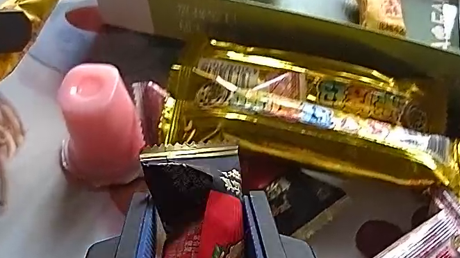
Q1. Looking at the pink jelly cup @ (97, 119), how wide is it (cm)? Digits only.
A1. 3.1

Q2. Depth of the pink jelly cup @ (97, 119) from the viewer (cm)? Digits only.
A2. 16.4

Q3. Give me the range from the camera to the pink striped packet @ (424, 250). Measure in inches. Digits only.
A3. 5.0

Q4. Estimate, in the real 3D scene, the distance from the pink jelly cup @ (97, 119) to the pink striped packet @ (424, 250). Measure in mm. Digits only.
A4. 132

